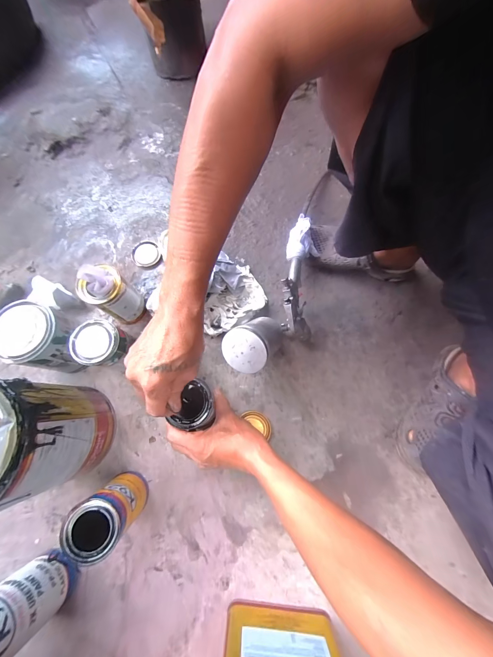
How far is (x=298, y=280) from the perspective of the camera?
20.36 inches

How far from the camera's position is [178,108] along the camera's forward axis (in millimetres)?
706

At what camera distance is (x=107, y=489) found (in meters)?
0.387

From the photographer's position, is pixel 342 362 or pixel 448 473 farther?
pixel 342 362

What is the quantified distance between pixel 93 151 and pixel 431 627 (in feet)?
3.207

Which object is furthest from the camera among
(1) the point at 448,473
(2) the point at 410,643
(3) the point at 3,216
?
(3) the point at 3,216

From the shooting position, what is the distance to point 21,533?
1.486 feet

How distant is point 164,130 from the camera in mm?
682

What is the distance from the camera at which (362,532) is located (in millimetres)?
220

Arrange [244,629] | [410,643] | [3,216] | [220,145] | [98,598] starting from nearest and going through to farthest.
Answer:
[410,643] → [220,145] → [244,629] → [98,598] → [3,216]

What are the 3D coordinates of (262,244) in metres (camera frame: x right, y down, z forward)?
(0.037, -0.199, 0.605)

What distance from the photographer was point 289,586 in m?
0.420

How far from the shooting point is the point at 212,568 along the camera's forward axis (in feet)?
1.431

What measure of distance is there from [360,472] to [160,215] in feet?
2.264

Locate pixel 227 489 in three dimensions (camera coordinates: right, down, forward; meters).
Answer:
(-0.034, 0.293, 0.464)

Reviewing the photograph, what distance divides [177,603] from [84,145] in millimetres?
1020

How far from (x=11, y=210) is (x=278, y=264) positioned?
0.676 meters

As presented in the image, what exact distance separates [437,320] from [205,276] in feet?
1.814

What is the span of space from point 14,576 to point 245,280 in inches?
23.82

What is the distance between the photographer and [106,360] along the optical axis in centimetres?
40.3

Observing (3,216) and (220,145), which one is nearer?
(220,145)

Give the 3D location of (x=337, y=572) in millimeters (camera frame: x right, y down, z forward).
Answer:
(73, 194, 203)

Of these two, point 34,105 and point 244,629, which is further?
point 34,105
